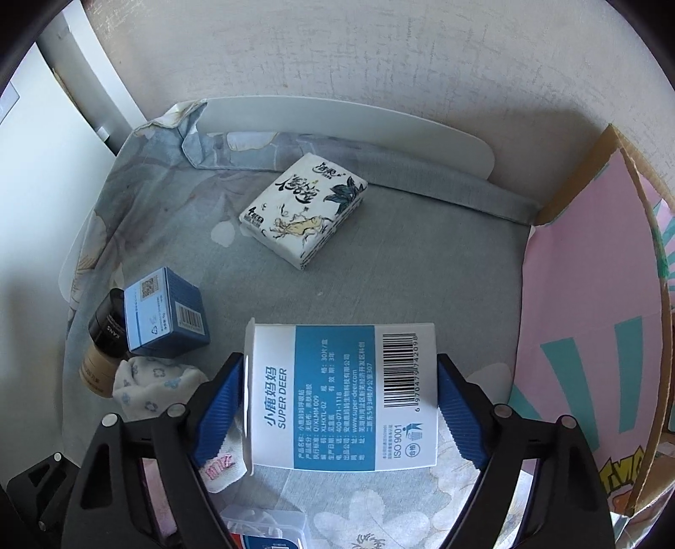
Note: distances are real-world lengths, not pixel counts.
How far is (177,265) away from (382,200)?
5.76 inches

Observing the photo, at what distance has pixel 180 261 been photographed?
160mm

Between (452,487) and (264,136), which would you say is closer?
(452,487)

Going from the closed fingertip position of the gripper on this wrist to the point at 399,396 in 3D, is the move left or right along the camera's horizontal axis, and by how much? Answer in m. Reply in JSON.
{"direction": "right", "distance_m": 0.028}

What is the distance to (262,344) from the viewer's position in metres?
0.108

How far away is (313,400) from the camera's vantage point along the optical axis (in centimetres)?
10.3

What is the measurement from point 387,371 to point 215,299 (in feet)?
0.359

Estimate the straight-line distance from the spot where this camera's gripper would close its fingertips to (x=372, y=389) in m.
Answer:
0.029

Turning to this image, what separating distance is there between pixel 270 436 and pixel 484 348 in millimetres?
120

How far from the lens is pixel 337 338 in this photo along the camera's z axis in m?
0.112

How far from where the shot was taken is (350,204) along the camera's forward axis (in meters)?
0.152

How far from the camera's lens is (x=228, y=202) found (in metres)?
0.170

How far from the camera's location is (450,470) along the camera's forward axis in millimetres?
107

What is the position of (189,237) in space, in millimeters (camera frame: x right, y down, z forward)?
(-104, -34, 165)

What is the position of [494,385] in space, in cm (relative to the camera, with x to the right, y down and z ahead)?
(9.1, 5.7, 11.9)

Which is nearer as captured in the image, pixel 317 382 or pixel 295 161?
pixel 317 382

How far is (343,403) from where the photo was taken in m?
0.103

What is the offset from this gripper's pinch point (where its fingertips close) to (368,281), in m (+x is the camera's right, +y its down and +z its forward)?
(0.018, -0.039, 0.015)

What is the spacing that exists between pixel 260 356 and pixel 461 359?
0.104 metres

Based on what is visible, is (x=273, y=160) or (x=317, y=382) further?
(x=273, y=160)

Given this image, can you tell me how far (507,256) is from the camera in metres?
0.140

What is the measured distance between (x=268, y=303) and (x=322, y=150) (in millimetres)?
115

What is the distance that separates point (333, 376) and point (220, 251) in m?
0.110

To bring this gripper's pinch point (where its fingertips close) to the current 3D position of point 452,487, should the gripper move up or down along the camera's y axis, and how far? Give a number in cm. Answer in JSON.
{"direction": "down", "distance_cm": 8.0}

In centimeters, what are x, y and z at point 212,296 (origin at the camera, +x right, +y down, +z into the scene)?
(-7.6, 0.7, 15.0)
